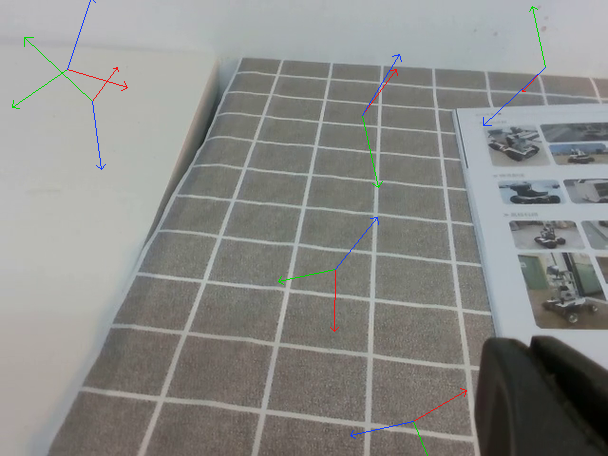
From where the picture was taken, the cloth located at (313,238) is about 364mm away.
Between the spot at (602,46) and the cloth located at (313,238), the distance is 367mm.
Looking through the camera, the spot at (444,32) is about 539mm away.
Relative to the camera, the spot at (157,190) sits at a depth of 406mm.
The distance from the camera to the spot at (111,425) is 262mm.
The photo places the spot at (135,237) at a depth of 366mm.
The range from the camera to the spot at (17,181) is 411mm.
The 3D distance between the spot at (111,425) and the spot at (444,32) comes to 449mm.
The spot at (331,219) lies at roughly 378mm from the camera.
